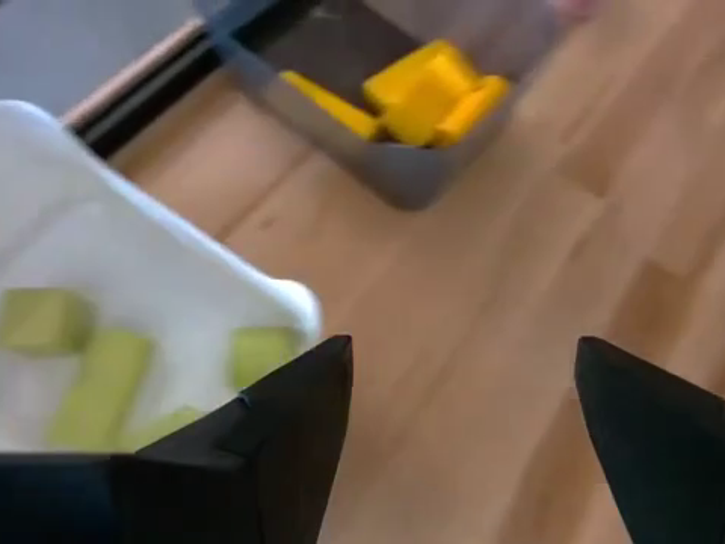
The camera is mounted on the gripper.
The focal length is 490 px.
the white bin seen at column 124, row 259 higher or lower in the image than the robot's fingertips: higher
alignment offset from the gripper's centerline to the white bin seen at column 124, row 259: 0.187 meters left, 0.032 meters down
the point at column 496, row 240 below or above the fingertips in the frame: above
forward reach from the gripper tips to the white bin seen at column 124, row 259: 0.171 meters
